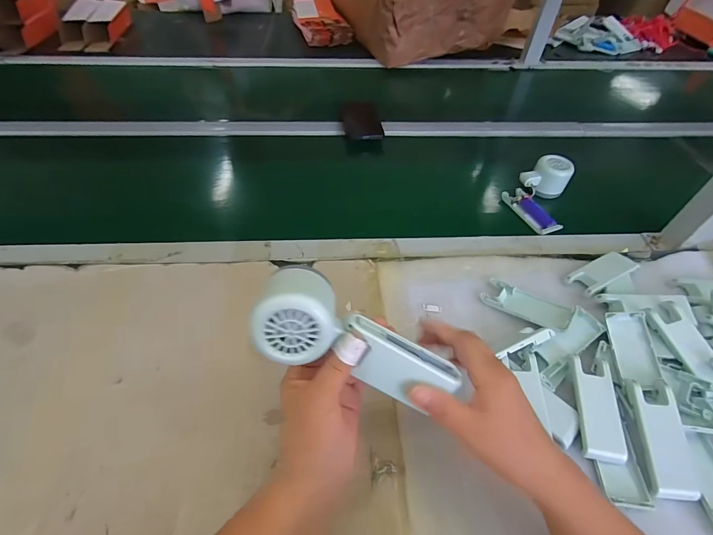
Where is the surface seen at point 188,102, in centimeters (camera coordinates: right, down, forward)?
(-65.3, -64.2, 135.8)

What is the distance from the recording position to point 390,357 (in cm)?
26.1

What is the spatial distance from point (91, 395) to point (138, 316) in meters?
0.100

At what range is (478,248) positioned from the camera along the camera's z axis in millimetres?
507

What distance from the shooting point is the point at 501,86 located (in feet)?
3.274

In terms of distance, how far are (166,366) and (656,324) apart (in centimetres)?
56.0

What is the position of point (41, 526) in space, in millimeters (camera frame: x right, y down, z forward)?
(-271, 223, 300)

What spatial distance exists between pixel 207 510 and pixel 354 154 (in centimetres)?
60.2

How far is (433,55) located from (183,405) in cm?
98.5

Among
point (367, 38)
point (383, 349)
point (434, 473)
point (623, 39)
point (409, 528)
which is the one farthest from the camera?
point (623, 39)

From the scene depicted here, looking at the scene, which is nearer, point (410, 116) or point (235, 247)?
point (235, 247)

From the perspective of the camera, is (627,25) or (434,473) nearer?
(434,473)

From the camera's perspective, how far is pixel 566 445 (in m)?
0.338

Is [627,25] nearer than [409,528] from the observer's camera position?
No

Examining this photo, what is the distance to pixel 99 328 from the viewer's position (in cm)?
42.4

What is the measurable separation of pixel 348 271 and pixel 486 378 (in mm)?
260

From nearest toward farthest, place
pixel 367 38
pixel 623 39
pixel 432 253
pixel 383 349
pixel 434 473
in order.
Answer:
pixel 383 349
pixel 434 473
pixel 432 253
pixel 367 38
pixel 623 39

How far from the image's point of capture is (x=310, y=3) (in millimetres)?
1084

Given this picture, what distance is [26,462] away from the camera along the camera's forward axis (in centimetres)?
33.0

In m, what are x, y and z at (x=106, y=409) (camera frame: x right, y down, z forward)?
(-0.264, 0.150, 0.369)

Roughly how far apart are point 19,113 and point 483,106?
140.8cm

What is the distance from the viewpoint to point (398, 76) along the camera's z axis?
37.61 inches

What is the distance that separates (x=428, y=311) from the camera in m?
0.444
